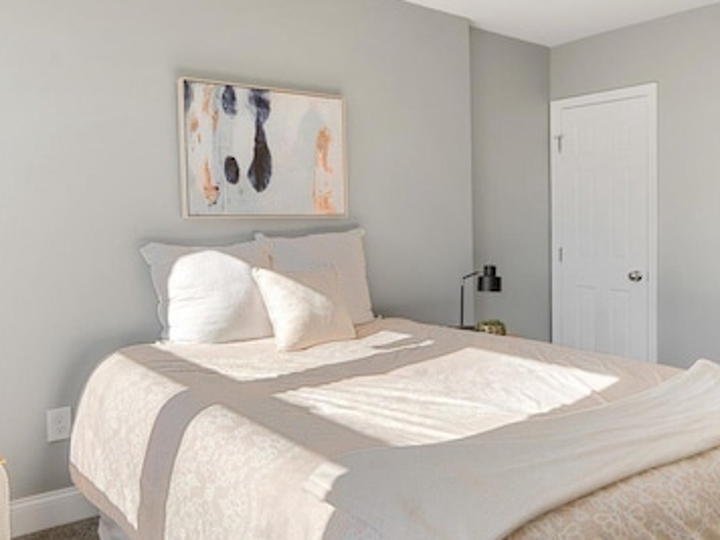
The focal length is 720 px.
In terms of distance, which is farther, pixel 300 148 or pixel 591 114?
pixel 591 114

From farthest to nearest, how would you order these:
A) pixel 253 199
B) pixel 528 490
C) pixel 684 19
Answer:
pixel 684 19, pixel 253 199, pixel 528 490

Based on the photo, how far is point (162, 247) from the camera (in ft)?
9.89

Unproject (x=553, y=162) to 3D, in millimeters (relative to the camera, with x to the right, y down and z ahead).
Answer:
(1281, -705, 4761)

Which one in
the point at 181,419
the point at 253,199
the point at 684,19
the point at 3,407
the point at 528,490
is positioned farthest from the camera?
the point at 684,19

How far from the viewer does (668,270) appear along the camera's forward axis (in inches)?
166

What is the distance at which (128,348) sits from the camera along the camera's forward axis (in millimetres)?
2765

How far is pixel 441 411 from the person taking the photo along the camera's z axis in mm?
1871

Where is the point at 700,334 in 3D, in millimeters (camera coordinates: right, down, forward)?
(1970, 374, 4060)

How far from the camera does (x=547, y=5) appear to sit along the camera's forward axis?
394 centimetres

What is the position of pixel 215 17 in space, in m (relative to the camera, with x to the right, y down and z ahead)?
(-0.63, -1.11, 3.27)

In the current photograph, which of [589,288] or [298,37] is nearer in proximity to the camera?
[298,37]

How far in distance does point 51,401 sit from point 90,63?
4.42 ft

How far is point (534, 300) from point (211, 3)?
2700 mm

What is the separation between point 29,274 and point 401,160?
6.36ft

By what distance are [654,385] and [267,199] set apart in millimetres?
1965

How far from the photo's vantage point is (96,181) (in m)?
2.97

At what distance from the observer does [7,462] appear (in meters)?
2.81

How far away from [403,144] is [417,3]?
0.75 meters

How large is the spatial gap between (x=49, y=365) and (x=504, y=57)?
317 centimetres

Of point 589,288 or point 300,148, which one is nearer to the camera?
point 300,148

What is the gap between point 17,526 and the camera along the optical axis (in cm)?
280

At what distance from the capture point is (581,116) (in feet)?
15.2
